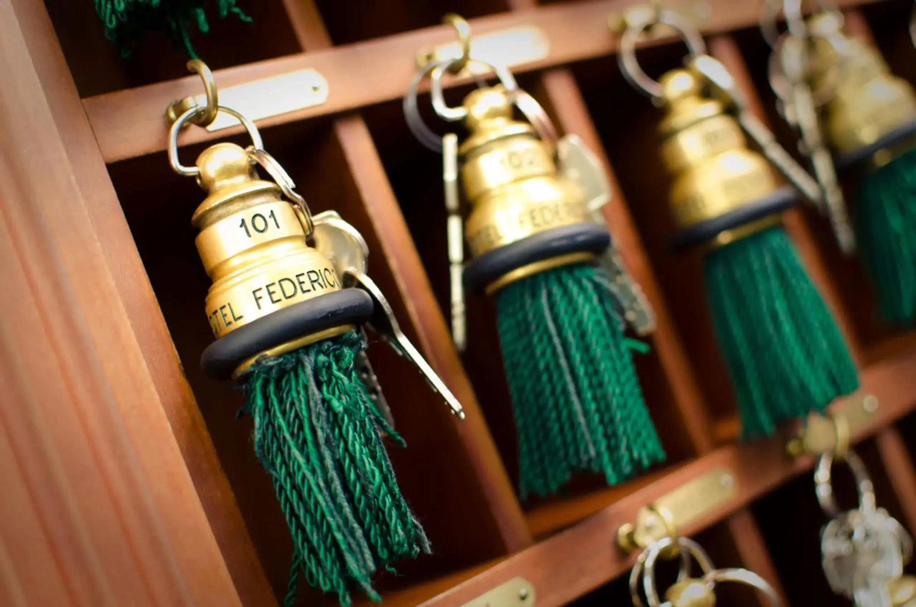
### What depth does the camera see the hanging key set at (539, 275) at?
34 cm

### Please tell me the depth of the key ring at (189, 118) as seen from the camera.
33 cm

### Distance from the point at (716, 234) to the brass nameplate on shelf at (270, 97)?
16 cm

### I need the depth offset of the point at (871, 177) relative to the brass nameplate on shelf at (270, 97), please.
9 cm

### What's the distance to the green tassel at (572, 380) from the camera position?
34 cm

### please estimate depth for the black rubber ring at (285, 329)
29 cm

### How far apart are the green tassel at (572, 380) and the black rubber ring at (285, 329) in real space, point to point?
10 cm

